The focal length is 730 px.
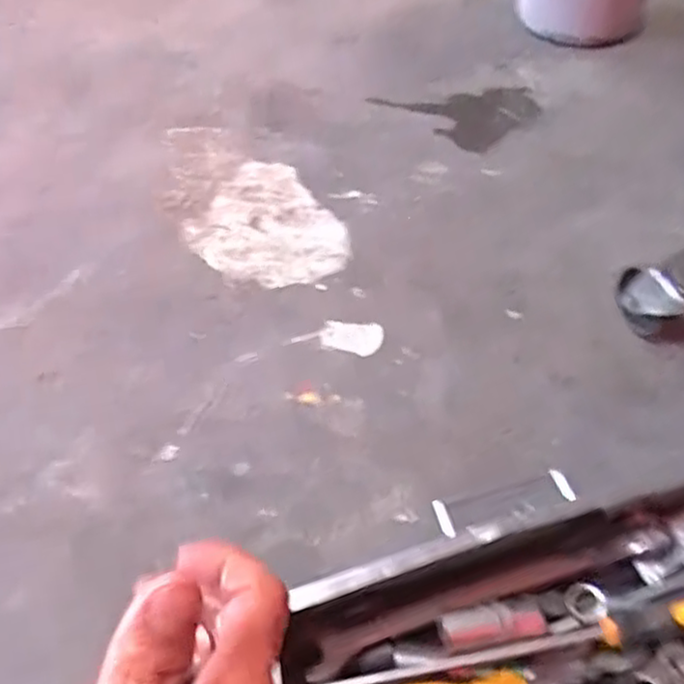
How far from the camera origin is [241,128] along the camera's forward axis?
1.014 m

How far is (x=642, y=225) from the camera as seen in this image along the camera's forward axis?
817mm

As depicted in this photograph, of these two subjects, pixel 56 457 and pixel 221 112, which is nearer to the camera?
pixel 56 457

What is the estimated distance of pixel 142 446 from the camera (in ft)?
2.224

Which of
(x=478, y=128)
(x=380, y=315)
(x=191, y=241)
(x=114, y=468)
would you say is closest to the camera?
(x=114, y=468)

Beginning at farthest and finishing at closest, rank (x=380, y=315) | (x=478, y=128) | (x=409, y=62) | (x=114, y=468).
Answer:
(x=409, y=62) → (x=478, y=128) → (x=380, y=315) → (x=114, y=468)

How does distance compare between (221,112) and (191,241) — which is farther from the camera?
(221,112)

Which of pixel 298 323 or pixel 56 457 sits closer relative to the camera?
pixel 56 457

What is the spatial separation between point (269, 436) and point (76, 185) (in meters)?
0.510

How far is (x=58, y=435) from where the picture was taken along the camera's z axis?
0.695 m

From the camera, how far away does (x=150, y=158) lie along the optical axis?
39.31 inches

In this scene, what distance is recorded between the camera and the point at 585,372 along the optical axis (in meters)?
0.689

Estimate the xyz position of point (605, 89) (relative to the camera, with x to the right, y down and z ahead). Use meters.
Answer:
(0.376, -0.361, 1.014)

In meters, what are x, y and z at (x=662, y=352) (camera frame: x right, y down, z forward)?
(0.304, 0.009, 0.692)

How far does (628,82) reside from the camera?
1.005 meters

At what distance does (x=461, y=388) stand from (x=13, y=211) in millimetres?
641

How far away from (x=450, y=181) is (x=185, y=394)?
1.396 ft

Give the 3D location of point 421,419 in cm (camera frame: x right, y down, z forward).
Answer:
(7.3, 7.0, 67.9)

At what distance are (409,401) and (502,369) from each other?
0.096 m

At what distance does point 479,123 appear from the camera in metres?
0.981

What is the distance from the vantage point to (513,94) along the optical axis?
105.0 cm

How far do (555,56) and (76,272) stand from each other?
2.519 feet

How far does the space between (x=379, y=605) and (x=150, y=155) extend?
2.356 ft
